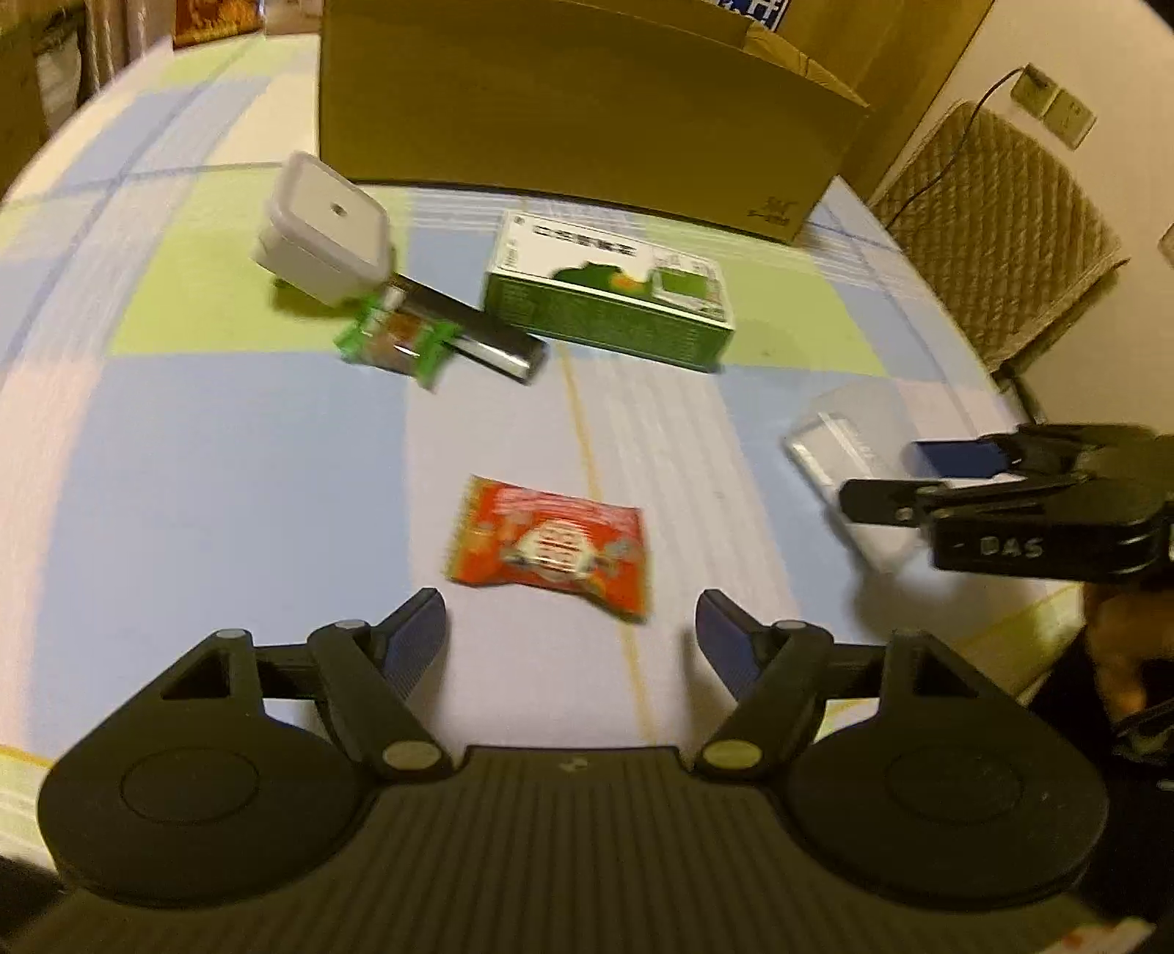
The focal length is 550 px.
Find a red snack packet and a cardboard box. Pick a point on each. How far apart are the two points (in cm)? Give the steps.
Red snack packet: pixel (515, 534), depth ~ 17.8 cm
Cardboard box: pixel (670, 107), depth ~ 26.2 cm
Offset across the image ~ 23.9 cm
Depth offset = 26.2 - 17.8 = 8.4 cm
Total distance = sqrt(offset across the image**2 + depth offset**2) = sqrt(23.9**2 + 8.4**2) = 25.3 cm
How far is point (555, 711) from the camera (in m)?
0.161
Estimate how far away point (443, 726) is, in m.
0.150
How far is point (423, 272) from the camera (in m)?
0.251
